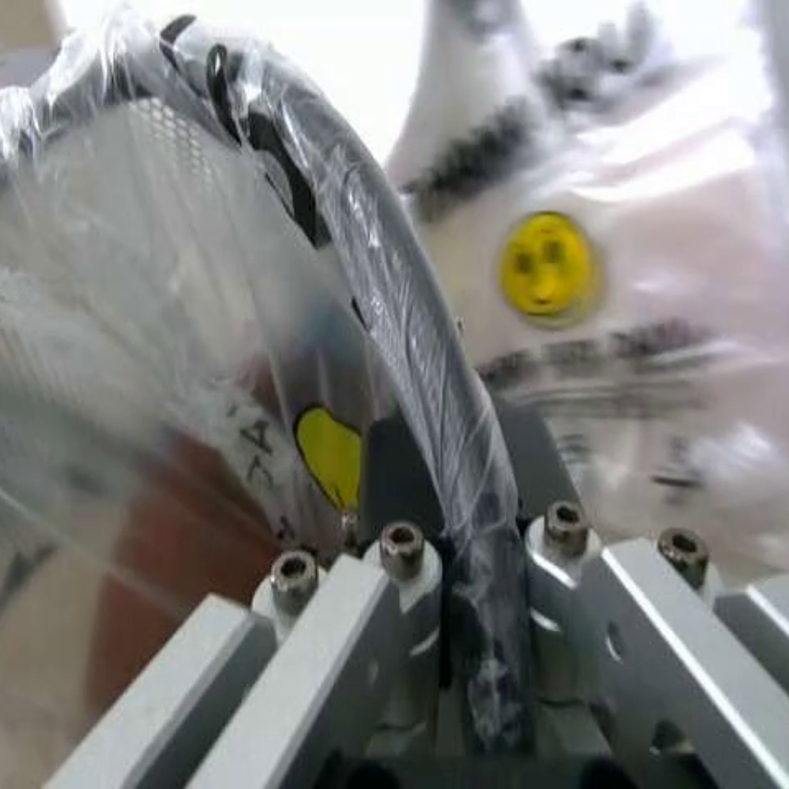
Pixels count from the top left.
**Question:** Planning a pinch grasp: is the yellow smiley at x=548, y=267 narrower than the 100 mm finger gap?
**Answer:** yes

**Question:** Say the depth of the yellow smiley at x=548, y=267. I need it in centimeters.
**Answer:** 41.0 cm

